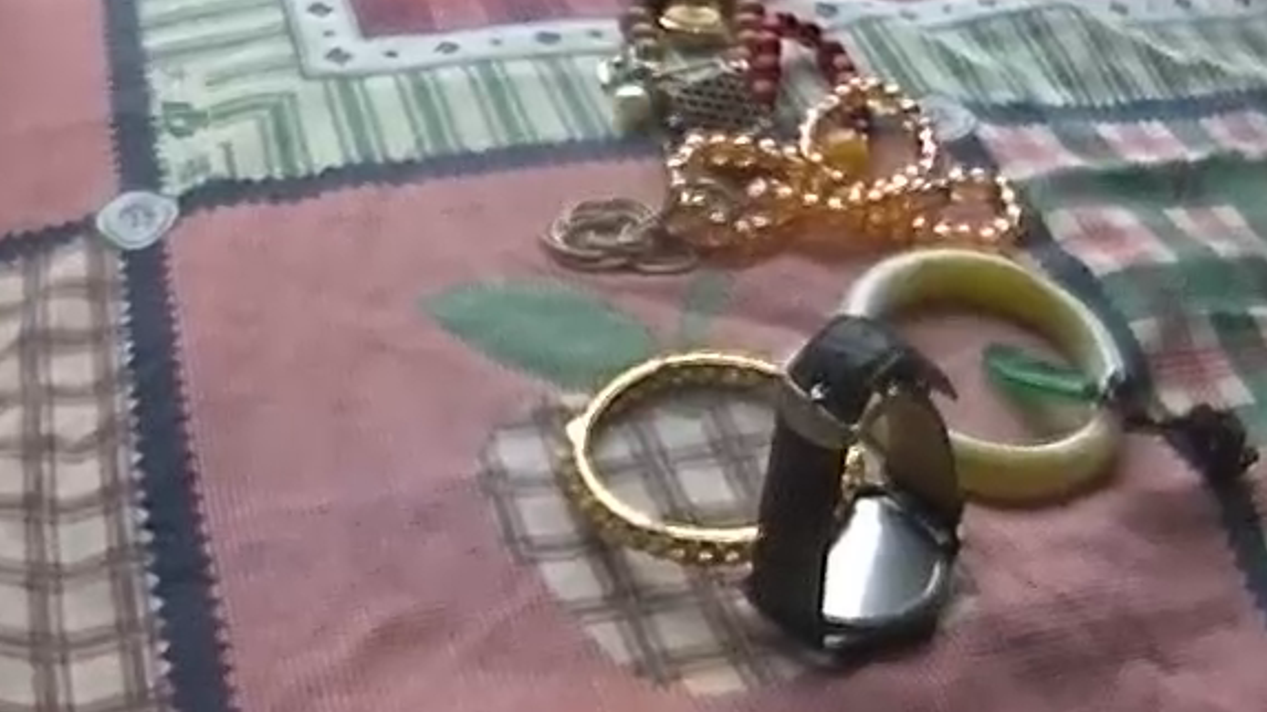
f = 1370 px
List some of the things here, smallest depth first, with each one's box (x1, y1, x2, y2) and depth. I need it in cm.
1. black wristwatch: [747, 316, 964, 661]; 30.2 cm
2. gold bangle: [842, 248, 1123, 504]; 34.5 cm

